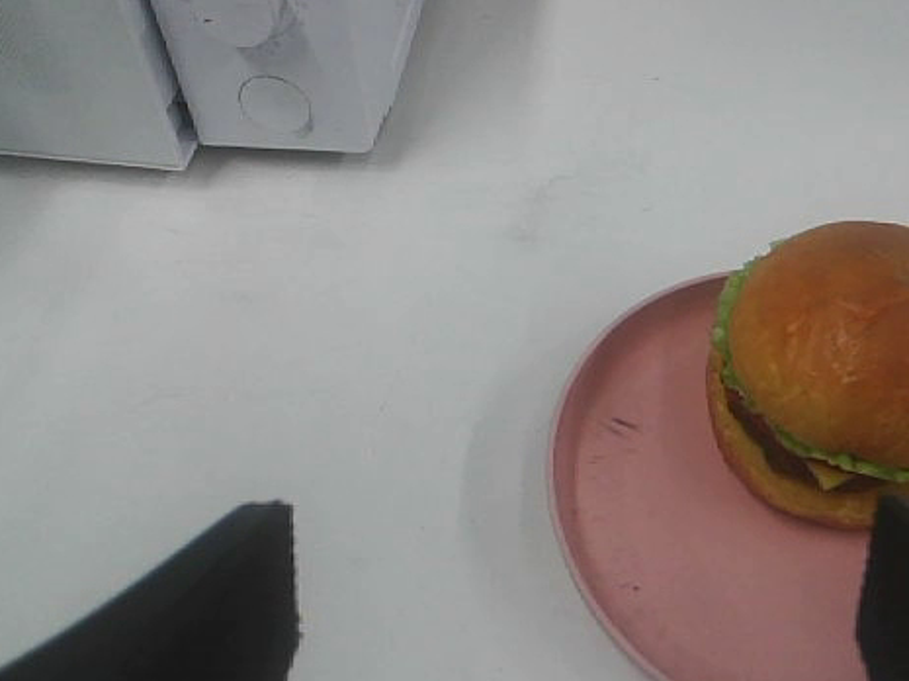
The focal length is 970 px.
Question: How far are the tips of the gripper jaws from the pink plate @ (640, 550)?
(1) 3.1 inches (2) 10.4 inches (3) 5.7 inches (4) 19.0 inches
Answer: (2) 10.4 inches

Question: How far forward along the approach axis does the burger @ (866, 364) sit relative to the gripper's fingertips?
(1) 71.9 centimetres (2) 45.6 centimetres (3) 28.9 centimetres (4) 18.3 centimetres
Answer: (4) 18.3 centimetres

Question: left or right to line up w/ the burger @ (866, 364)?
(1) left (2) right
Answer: (2) right

